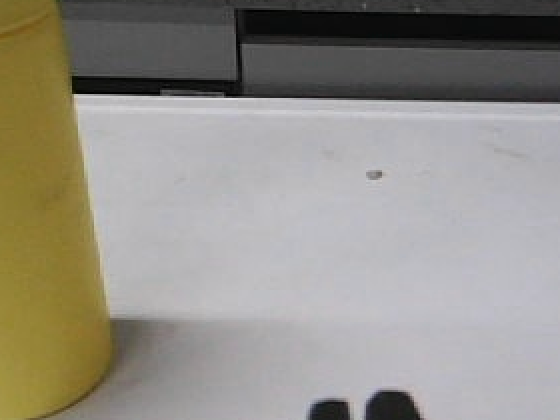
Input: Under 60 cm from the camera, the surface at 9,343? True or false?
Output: True.
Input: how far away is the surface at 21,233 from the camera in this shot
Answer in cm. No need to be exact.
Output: Approximately 32 cm.
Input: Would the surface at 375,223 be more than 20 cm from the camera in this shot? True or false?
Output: True.
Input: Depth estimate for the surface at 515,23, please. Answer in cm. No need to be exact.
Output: 57 cm, roughly.
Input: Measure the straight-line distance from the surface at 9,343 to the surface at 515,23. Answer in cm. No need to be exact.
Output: Around 36 cm.
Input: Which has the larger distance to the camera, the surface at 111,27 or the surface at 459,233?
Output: The surface at 111,27 is more distant.
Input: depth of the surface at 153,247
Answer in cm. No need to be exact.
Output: Somewhere near 45 cm.
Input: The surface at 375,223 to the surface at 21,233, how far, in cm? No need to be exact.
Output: Roughly 19 cm.
